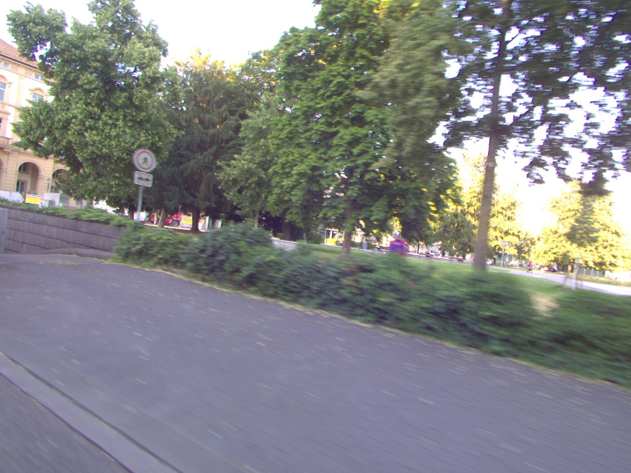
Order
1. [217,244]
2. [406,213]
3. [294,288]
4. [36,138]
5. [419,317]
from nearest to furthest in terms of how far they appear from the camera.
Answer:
[419,317] → [294,288] → [217,244] → [406,213] → [36,138]

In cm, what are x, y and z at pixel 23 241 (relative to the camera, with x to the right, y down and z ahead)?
(-1144, 20, 1609)

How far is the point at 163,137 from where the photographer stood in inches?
965

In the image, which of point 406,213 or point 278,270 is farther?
point 406,213

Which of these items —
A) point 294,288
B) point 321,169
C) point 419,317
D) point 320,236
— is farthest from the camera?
point 320,236

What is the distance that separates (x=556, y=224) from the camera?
2906 inches

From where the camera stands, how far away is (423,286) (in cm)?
633

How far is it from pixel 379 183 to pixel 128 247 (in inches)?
407

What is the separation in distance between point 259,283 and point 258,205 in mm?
15318

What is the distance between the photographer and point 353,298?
6.90 metres

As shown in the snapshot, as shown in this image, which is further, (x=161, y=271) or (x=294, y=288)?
(x=161, y=271)

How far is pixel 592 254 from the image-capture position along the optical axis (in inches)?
2742

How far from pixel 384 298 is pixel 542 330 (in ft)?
7.82

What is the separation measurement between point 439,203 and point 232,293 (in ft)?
40.7

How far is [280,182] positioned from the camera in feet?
68.2

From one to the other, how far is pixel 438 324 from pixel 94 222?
11.6 m

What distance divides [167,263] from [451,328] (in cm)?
746

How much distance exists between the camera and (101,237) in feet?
41.8

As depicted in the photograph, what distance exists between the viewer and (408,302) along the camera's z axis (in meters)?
6.42

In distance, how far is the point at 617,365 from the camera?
4.75 metres

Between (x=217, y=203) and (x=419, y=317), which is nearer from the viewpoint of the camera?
(x=419, y=317)

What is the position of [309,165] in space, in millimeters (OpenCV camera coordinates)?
(-238, -2996, 17190)

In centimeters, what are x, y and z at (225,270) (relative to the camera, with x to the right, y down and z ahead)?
(-201, 75, 892)
